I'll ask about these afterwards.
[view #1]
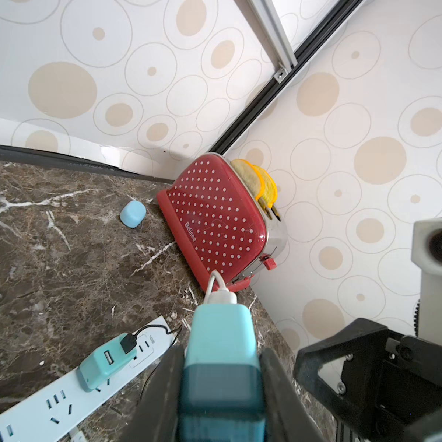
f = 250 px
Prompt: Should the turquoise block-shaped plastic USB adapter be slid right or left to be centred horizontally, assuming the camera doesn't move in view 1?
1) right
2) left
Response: 1)

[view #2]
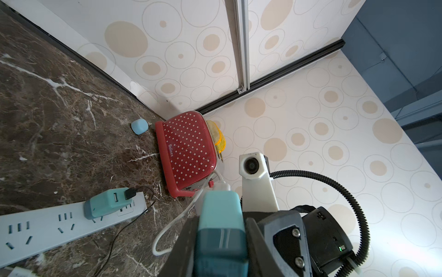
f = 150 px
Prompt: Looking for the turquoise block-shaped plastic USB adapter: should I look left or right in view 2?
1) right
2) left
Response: 2)

